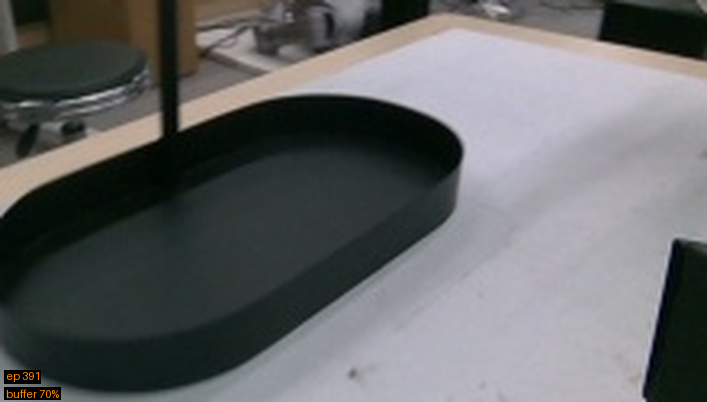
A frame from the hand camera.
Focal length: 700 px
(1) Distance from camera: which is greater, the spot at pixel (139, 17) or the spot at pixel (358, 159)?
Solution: spot at pixel (139, 17)
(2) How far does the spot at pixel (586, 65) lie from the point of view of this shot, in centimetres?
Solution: 66.2
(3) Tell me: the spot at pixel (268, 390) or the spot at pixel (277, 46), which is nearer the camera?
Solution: spot at pixel (268, 390)
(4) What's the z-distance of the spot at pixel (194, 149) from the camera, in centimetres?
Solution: 43.7
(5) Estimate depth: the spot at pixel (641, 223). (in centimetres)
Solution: 41.9
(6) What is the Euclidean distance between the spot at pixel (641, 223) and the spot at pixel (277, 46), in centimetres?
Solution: 236.1
